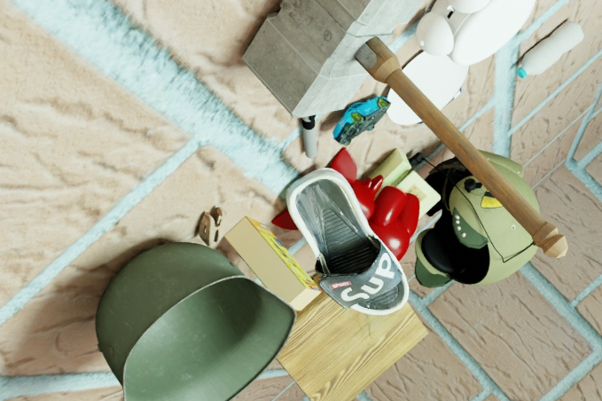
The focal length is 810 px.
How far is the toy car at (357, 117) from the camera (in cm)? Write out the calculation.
Opposite edges: (333, 136), (389, 100)
True size: about 8.4 cm
Size in pixels = sqrt((389 - 333)^2 + (136 - 100)^2) = 67 px
Distance = focal length * true size / size in pixels = 810 * 8.4 / 67 = 101.6 cm
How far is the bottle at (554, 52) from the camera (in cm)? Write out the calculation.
Opposite edges: (518, 75), (580, 25)
True size: about 14.0 cm
Size in pixels = sqrt((580 - 518)^2 + (75 - 25)^2) = 80 px
Distance = focal length * true size / size in pixels = 810 * 14.0 / 80 = 141.8 cm
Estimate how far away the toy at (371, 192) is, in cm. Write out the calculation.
Opposite edges: (273, 217), (407, 252)
True size: about 20.3 cm
Size in pixels = sqrt((407 - 273)^2 + (252 - 217)^2) = 138 px
Distance = focal length * true size / size in pixels = 810 * 20.3 / 138 = 119.2 cm
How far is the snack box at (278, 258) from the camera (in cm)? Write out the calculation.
Opposite edges: (236, 224), (308, 305)
True size: about 14.6 cm
Size in pixels = sqrt((308 - 236)^2 + (305 - 224)^2) = 108 px
Distance = focal length * true size / size in pixels = 810 * 14.6 / 108 = 109.5 cm
